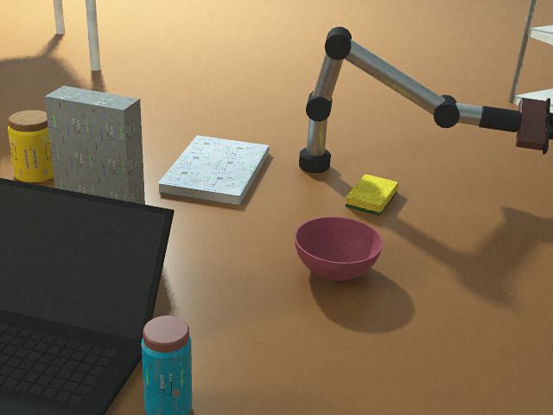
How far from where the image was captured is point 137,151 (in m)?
1.336

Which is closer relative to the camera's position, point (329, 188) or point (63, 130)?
point (63, 130)

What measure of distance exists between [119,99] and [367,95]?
0.882m

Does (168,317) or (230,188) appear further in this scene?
(230,188)

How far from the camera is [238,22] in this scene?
2562 mm

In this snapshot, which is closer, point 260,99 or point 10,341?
point 10,341

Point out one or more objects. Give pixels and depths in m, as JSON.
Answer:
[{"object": "jar", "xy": [167, 367], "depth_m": 0.874}, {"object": "sponge", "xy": [371, 194], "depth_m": 1.439}]

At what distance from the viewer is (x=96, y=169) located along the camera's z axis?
1.332 metres

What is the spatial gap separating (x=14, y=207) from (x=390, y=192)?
71.9 cm

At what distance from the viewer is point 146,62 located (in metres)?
2.143

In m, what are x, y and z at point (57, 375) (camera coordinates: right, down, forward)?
(-0.292, 0.224, 0.974)

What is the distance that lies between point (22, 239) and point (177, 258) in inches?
10.68

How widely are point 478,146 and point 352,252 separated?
0.612m

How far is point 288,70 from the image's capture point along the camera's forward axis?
2.143m

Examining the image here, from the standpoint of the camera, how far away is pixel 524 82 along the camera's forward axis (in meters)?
2.150

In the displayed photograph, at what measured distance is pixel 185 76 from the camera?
2.055 m

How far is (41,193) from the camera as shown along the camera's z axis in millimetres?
1087

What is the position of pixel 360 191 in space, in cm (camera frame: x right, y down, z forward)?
(16.7, -3.2, 144.9)
